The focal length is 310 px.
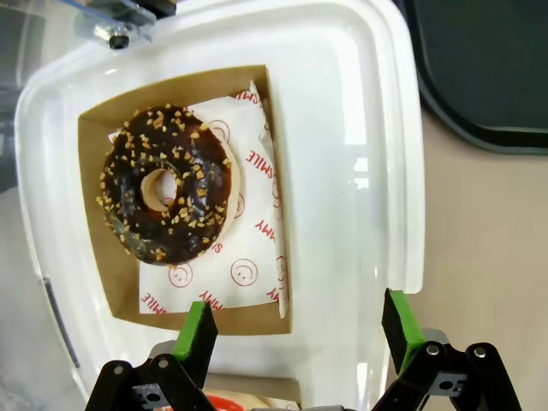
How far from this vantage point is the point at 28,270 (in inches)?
8.54

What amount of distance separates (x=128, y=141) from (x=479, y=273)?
229 mm

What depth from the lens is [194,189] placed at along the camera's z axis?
0.503 ft

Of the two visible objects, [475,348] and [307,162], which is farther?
[307,162]

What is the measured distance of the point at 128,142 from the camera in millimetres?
161

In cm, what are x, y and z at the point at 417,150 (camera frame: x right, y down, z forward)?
(7.1, -3.0, 14.1)

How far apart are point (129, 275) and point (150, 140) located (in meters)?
0.101

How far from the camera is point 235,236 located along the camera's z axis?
0.192 meters

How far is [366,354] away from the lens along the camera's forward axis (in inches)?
7.36

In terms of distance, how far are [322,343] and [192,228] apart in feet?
0.378

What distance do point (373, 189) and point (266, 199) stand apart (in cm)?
6.2

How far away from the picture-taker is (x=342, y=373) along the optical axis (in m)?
0.194

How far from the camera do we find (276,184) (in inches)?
6.44

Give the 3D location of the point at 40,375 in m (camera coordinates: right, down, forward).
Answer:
(-0.229, 0.162, 0.210)

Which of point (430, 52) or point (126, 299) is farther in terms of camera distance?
point (126, 299)

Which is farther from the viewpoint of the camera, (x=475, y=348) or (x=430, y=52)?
(x=430, y=52)

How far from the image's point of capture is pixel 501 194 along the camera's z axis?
6.13 inches

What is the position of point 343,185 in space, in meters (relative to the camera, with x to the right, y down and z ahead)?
(0.039, -0.014, 0.172)

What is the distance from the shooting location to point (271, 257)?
0.188 metres

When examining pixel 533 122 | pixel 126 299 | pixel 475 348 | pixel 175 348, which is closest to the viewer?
pixel 475 348

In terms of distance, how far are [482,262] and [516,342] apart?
83 millimetres

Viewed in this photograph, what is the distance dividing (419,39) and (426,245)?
0.403 feet

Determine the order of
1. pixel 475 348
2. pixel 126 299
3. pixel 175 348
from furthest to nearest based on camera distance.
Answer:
pixel 126 299 → pixel 175 348 → pixel 475 348
